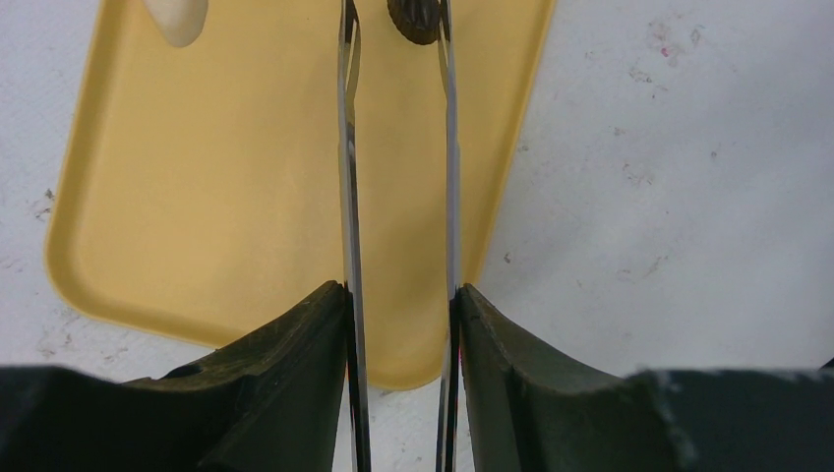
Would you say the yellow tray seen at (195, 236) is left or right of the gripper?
left
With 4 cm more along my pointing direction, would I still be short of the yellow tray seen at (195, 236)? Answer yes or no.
yes
